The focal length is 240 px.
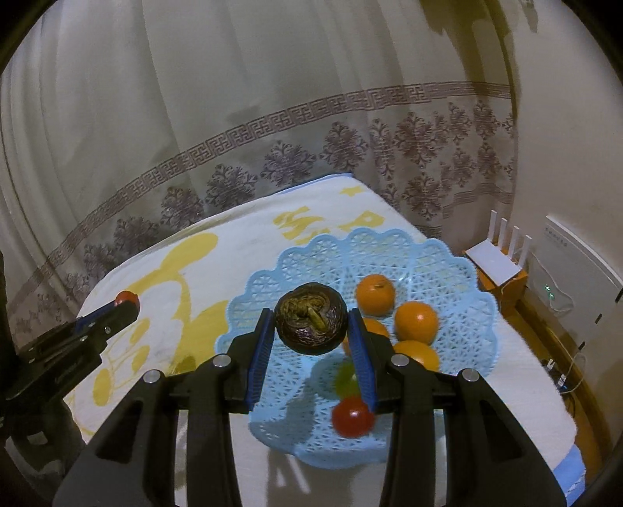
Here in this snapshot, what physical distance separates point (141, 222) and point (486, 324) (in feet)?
2.397

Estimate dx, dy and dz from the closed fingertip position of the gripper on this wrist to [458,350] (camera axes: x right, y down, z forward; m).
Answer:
(0.113, 0.036, 0.016)

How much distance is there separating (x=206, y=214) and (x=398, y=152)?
52.7 cm

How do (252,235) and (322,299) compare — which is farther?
(252,235)

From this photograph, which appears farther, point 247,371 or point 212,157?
point 212,157

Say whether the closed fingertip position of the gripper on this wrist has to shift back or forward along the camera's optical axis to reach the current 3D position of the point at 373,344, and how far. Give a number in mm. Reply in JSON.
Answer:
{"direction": "back", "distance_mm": 42}

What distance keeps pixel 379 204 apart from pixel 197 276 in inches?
12.98

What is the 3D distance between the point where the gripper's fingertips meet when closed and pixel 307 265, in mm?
126

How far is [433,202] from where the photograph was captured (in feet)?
1.934

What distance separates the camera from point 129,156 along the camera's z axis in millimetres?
442

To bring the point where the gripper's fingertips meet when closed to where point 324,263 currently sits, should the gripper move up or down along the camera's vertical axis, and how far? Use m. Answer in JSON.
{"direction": "up", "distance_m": 0.028}

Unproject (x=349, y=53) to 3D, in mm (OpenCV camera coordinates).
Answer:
(90, -448, 382)

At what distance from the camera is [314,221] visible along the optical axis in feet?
1.244

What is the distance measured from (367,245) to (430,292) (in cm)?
8.2

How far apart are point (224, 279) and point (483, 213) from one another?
3.169 feet

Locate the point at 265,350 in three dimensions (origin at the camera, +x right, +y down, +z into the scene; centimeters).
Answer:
(-1.8, 4.0, 9.6)

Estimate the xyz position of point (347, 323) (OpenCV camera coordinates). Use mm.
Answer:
(20, 34, 117)

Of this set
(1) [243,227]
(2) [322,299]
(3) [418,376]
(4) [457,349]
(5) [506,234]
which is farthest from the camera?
(5) [506,234]

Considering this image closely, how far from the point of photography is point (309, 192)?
47.7cm

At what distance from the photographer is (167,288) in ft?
1.238

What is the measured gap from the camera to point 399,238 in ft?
0.754

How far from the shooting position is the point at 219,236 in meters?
0.473

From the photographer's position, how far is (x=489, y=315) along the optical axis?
5.17 inches

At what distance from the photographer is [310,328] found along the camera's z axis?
0.111 metres

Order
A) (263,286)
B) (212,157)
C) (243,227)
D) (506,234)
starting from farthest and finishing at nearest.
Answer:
(506,234) → (212,157) → (243,227) → (263,286)

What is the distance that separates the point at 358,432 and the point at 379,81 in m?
0.589
